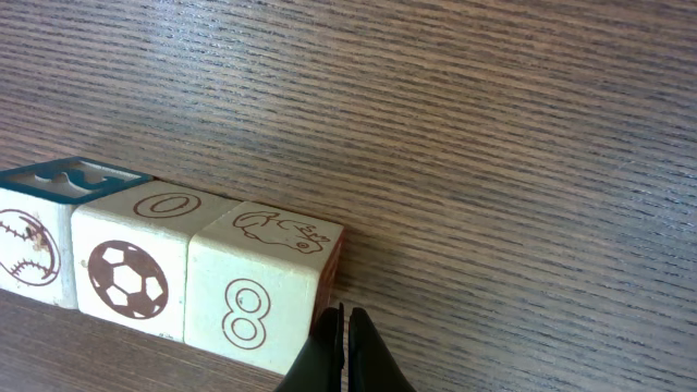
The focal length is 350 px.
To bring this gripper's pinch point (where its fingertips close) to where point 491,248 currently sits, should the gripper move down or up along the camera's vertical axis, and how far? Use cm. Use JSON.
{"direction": "up", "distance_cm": 2.0}

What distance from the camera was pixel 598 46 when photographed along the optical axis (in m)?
0.077

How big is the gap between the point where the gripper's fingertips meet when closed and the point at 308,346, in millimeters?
26

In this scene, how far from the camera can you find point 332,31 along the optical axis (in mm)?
87

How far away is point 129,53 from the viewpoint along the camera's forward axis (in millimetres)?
99

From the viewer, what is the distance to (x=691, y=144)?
7.9 centimetres

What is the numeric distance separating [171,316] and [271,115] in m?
0.056

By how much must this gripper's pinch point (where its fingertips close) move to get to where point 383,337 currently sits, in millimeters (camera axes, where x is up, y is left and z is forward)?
(-9, -12, 14)

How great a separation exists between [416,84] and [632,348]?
0.301ft

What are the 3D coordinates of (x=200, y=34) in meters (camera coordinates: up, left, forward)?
(0.043, 0.039, 0.094)

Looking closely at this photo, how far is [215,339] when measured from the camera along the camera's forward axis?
82 millimetres

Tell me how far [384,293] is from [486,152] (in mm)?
49

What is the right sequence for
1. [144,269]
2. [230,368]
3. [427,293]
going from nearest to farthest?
1. [144,269]
2. [427,293]
3. [230,368]

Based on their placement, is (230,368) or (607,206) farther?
(230,368)

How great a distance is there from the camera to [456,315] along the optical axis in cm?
10.2

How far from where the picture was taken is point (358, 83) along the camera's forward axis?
0.293ft

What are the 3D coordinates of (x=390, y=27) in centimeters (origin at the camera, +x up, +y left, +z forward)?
(4.0, -1.1, 8.4)

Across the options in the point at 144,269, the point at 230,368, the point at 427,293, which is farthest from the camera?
the point at 230,368

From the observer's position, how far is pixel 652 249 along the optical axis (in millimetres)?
87

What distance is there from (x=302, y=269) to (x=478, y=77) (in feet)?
0.198

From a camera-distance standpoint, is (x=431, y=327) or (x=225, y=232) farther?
(x=431, y=327)

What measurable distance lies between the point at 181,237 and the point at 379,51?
2.51 inches

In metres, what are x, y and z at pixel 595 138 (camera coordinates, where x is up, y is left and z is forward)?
(0.013, -0.059, 0.082)

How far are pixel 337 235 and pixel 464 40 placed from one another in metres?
0.056

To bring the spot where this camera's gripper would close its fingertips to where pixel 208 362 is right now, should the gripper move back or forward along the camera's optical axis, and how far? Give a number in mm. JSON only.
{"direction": "forward", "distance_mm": 31}

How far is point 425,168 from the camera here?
0.302ft

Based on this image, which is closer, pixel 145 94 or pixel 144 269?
pixel 144 269
